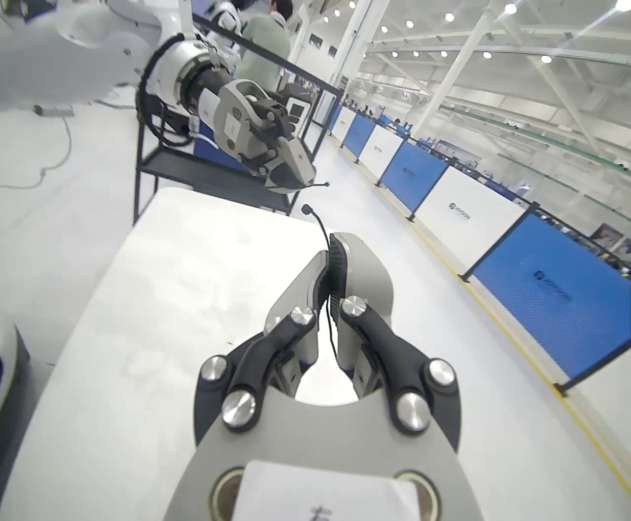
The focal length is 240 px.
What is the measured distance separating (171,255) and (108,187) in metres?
1.43

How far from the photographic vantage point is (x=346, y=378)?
42.9cm

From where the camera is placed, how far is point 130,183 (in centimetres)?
151.8

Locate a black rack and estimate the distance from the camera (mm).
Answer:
(163,162), 1178 mm

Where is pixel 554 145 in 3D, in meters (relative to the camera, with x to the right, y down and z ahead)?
(4.786, -2.025, 4.409)

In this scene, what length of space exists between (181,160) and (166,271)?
1.11 metres

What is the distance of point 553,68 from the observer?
4076mm

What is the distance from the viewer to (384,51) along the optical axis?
19.739ft

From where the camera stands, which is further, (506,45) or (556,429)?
(506,45)

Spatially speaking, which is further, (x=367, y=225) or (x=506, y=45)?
(x=506, y=45)

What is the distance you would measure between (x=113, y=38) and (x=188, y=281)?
37.0 centimetres

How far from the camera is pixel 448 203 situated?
3549mm

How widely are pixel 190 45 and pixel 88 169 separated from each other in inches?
73.02

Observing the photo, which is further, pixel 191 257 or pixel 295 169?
pixel 191 257

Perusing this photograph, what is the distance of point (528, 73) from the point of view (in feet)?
14.40

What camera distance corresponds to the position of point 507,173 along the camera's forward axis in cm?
497.0

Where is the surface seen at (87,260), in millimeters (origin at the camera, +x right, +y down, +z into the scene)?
(-1055, 69, 979)

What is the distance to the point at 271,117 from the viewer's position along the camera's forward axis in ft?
0.72
